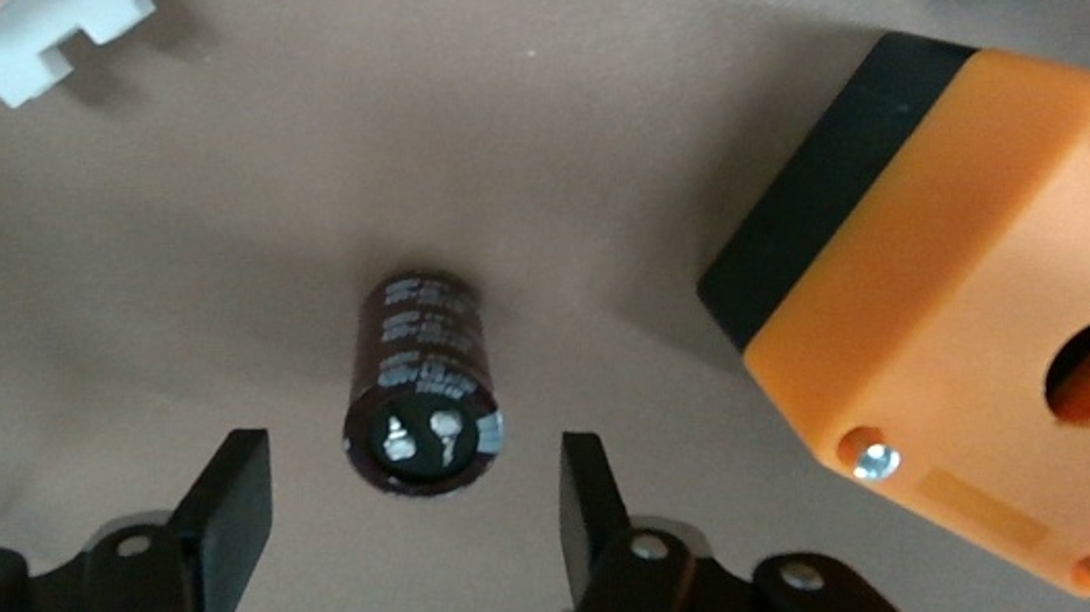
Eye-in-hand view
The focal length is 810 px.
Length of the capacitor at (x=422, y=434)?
About 4.9 cm

